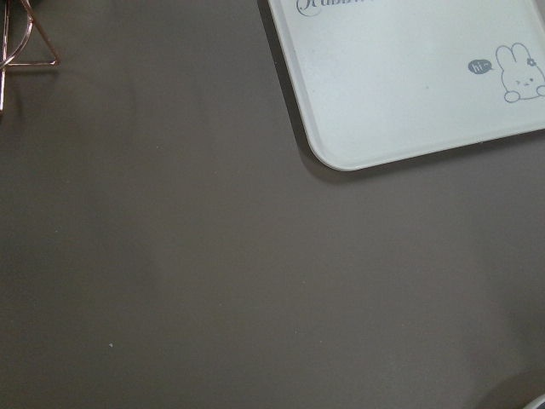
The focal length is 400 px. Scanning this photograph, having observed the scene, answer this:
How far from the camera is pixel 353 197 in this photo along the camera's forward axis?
350mm

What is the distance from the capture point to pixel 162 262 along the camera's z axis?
1.018 ft

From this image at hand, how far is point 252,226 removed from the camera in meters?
0.329

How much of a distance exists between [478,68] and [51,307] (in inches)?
17.33

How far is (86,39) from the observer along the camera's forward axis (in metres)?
0.336

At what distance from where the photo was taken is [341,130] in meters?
0.358

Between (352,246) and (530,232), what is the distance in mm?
179

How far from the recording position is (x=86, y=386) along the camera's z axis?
28.4 centimetres

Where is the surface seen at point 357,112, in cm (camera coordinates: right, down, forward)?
(7.8, -8.6, 36.5)

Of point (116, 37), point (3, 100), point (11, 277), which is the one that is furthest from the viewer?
point (116, 37)

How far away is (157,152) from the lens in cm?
32.7

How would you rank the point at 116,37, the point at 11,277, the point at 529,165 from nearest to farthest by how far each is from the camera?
the point at 11,277, the point at 116,37, the point at 529,165

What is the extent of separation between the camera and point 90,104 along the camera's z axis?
1.067ft

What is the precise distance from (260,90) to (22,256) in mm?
232

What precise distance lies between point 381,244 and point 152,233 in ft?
0.635

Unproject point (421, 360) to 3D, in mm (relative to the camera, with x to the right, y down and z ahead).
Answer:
(124, 129, 331)

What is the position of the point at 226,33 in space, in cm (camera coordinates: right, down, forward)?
(-4.3, -15.7, 36.0)

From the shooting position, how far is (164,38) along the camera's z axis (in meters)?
0.349

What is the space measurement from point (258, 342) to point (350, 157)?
176 millimetres

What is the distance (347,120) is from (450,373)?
0.773 feet

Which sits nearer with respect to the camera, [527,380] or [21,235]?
[21,235]

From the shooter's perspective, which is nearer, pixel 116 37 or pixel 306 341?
pixel 306 341
